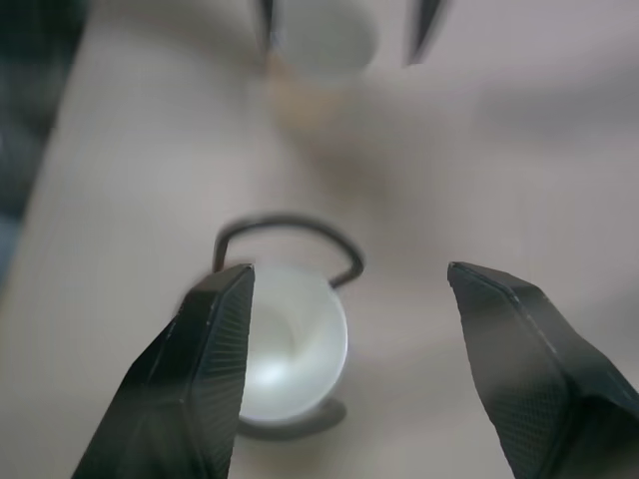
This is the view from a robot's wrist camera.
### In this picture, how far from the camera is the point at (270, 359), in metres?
The estimated depth of the point at (270, 359) from the camera is 0.247 metres.

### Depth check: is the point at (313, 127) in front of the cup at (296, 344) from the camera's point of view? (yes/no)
no

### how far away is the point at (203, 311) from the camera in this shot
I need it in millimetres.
From the viewpoint of this photo, the point at (203, 311) is 72 millimetres away.

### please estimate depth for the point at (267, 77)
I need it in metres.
Measured from the camera, the point at (267, 77) is 0.332 metres away.

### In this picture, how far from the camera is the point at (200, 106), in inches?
The camera is separated from the point at (200, 106) by 12.2 inches.

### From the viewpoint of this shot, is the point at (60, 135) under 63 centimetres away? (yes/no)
yes

